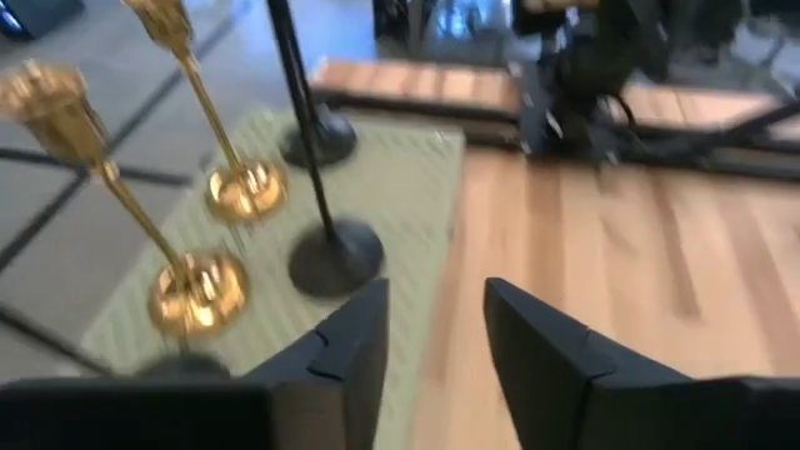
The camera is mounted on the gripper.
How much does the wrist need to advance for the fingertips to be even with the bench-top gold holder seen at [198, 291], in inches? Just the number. 5.3
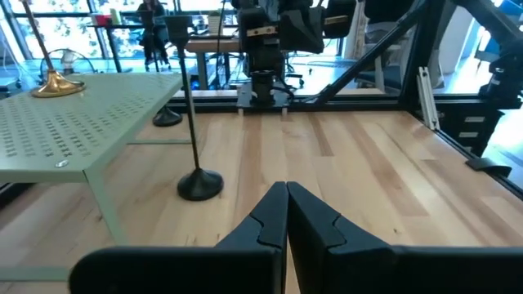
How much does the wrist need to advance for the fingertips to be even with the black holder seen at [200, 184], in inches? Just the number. 10.2
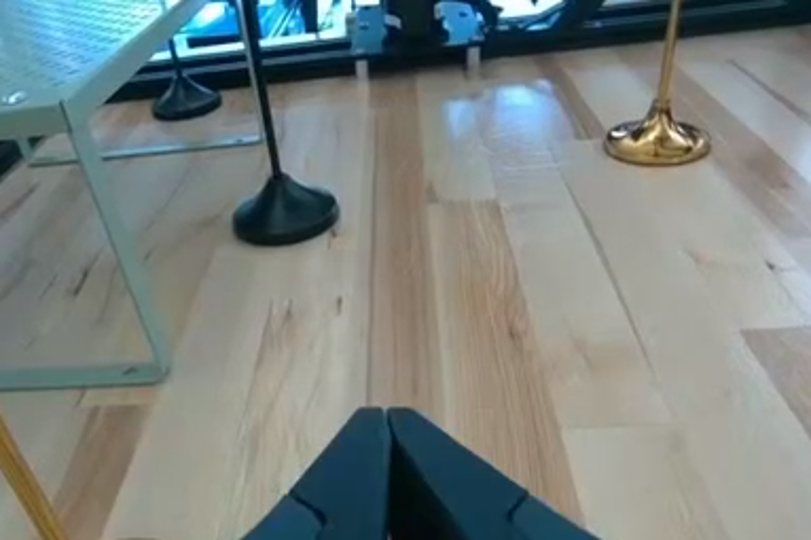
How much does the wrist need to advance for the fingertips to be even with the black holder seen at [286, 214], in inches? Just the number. 13.5
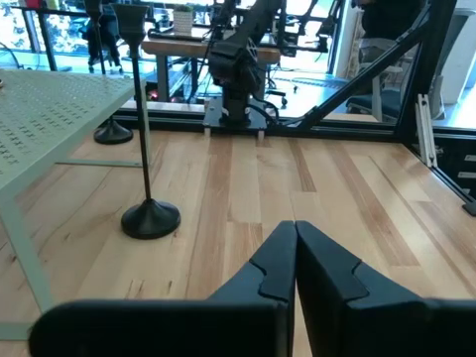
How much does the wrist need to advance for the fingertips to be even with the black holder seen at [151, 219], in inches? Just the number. 9.8
